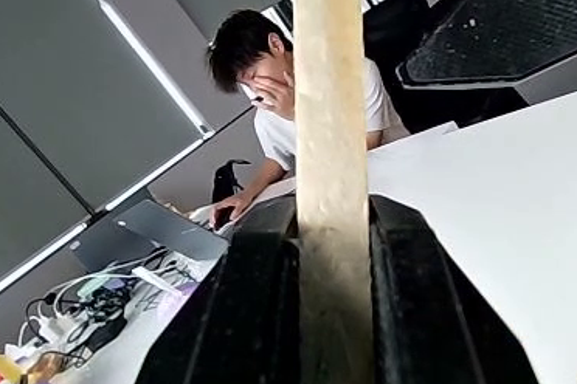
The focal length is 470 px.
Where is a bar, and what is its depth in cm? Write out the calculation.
Location: (328, 54)
Endpoints: (299, 147), (367, 146)
Apparent span = √((367 - 299)² + (147 - 146)²) = 68 px
Physical span ≈ 1.2 cm
Distance from the camera = focal length × physical span / apparent span = 470 × 1.2 / 68 = 8.3 cm
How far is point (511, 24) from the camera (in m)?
0.126
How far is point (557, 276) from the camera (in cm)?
37.4
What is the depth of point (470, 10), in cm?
12.9
